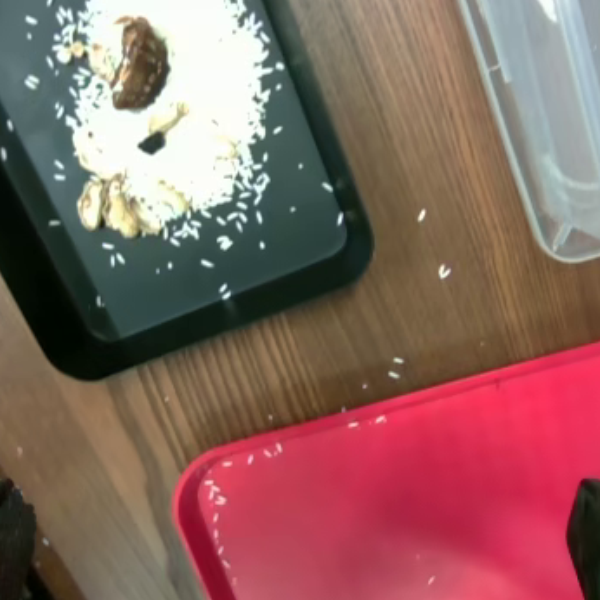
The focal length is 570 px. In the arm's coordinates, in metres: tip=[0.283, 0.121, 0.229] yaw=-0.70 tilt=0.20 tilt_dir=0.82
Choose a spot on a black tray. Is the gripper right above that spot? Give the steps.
Black tray: at (113, 316)
Going straight down, the gripper lands at: (295, 263)
Offset right in the picture: about -0.109 m
Offset up in the picture: about -0.034 m
Picture right, in the arm's axes = (cos(yaw), sin(yaw)) = (cos(-0.70), sin(-0.70)) = (0.765, -0.644)
Picture up, in the arm's axes = (-sin(yaw), cos(yaw)) = (0.644, 0.765)
Move = offset right * picture right + offset up * picture up = -0.109 * (0.765, -0.644) + (-0.034) * (0.644, 0.765) = (-0.105, 0.044) m
New position = tip + move = (0.283, 0.121) + (-0.105, 0.044) = (0.178, 0.165) m
Length of the move = sqrt((-0.105)^2 + 0.044^2) = 0.114 m
Lined up (within 0.02 m)? 0.114 >= 0.02, so no
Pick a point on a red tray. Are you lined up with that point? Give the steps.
Red tray: at (378, 514)
Going straight down, the gripper lands at: (295, 263)
Offset right in the picture: about 0.057 m
Offset up in the picture: about -0.169 m
Picture right, in the arm's axes = (cos(yaw), sin(yaw)) = (cos(-0.70), sin(-0.70)) = (0.765, -0.644)
Picture up, in the arm's axes = (-sin(yaw), cos(yaw)) = (0.644, 0.765)
Move = offset right * picture right + offset up * picture up = 0.057 * (0.765, -0.644) + (-0.169) * (0.644, 0.765) = (-0.065, -0.166) m
New position = tip + move = (0.283, 0.121) + (-0.065, -0.166) = (0.218, -0.045) m
Length of the move = sqrt((-0.065)^2 + (-0.166)^2) = 0.178 m
Lined up (within 0.02 m)? 0.178 >= 0.02, so no
